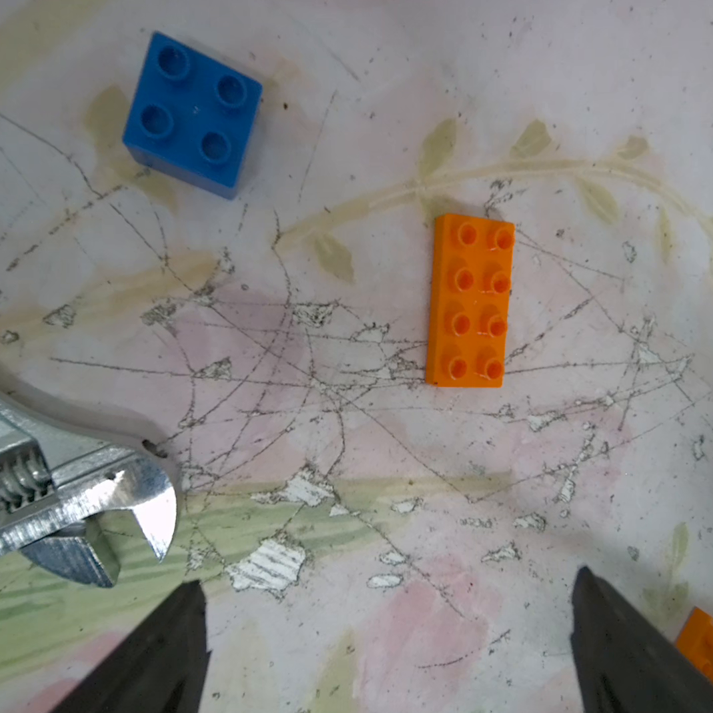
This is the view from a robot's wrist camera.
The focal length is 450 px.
Right or left: which way to slide the gripper toward the orange brick at pixel <474, 243>?
right
What offset, measured in the gripper's frame, separates the fingertips from the blue square lego brick at pixel <194, 109>? No need to be exact. Say it as you would aloud.
six centimetres to the left, then nine centimetres up, then eight centimetres forward
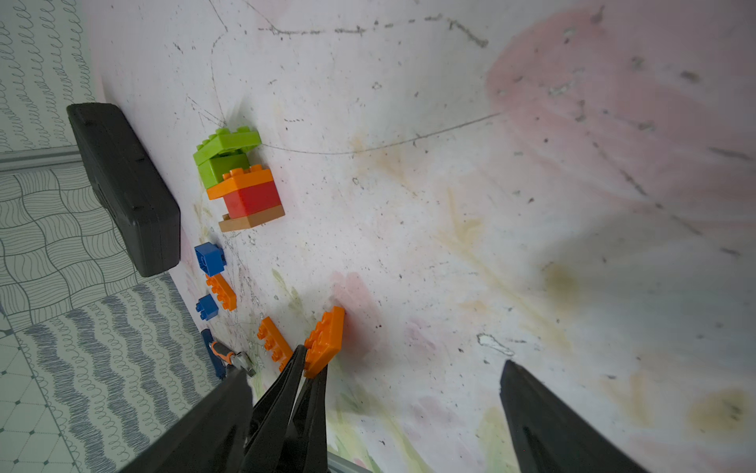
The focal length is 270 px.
Right or left: which way to slide the gripper toward the small blue brick at pixel <211, 258>?
left
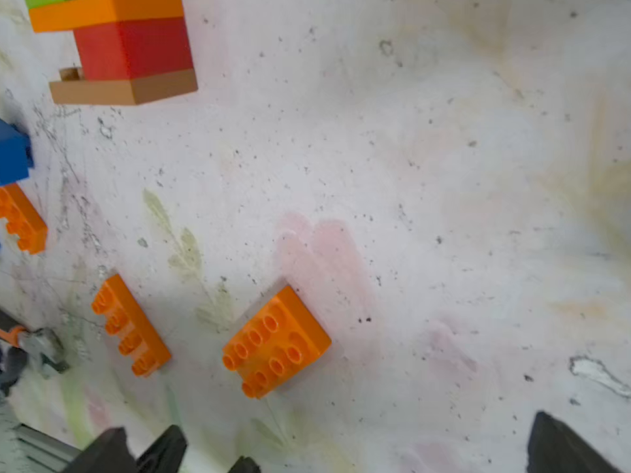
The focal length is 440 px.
Right or left: which way to slide the gripper toward the small blue brick at pixel <1, 146>?
left
